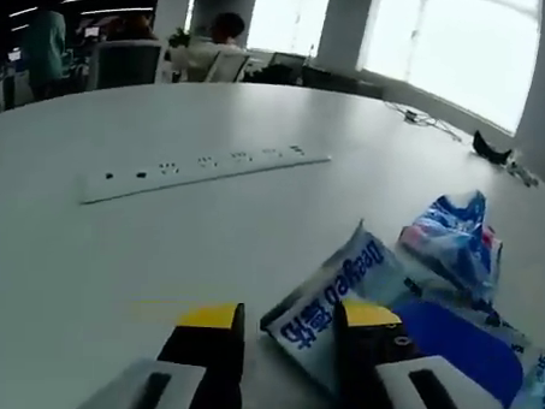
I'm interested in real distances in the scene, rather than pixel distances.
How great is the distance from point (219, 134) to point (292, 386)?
1.030ft

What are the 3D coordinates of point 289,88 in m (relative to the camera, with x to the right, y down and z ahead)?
(0.060, -0.423, 0.864)

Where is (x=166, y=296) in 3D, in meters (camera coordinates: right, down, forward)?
(-0.058, 0.051, 0.125)

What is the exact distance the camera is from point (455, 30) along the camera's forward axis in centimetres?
136.3

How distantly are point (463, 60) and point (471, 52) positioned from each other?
0.366 feet

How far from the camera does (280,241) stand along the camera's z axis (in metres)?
0.180

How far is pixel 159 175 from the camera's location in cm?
22.6

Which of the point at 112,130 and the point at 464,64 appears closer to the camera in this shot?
the point at 112,130

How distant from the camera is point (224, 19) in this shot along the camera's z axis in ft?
4.547

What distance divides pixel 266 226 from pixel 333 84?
246.7 cm

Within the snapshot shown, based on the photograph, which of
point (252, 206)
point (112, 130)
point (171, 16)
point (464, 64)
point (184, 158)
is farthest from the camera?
point (171, 16)

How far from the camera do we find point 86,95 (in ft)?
1.590

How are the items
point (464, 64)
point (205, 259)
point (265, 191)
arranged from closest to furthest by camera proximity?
point (205, 259), point (265, 191), point (464, 64)

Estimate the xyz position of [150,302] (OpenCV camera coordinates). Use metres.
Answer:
(-0.066, 0.053, 0.120)

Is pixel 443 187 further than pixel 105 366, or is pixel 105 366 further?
pixel 443 187

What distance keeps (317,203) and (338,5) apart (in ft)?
10.097

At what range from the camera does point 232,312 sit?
0.099 meters

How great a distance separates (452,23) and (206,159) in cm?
245.5

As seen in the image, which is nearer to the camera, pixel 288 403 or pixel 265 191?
pixel 288 403

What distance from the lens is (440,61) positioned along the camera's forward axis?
5.224 ft

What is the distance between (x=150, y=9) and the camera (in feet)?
12.368

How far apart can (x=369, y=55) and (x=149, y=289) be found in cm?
277.0

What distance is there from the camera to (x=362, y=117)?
2.119ft
